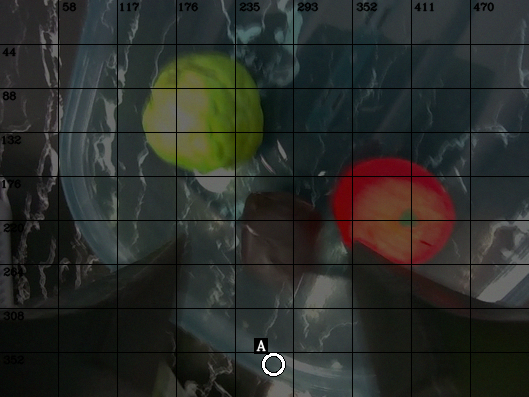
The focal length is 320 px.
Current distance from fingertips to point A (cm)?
18.2
